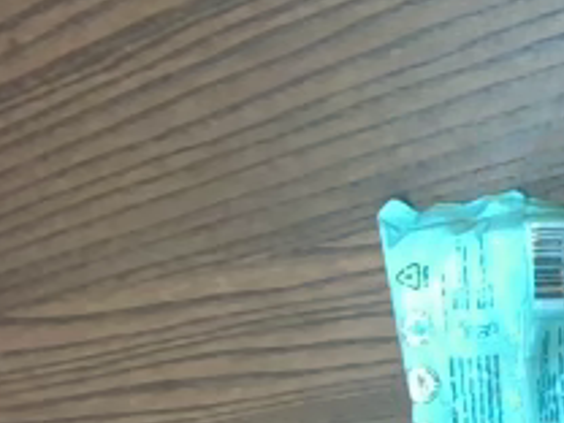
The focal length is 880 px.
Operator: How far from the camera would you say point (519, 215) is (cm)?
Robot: 28.6 centimetres
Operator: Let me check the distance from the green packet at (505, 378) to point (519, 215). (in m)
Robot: 0.054 metres
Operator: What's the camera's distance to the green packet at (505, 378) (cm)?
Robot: 28.1 centimetres
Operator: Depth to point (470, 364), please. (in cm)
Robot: 28.6 centimetres
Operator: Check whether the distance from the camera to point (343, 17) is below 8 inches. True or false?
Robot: False
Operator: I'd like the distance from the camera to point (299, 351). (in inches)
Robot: 13.1 inches
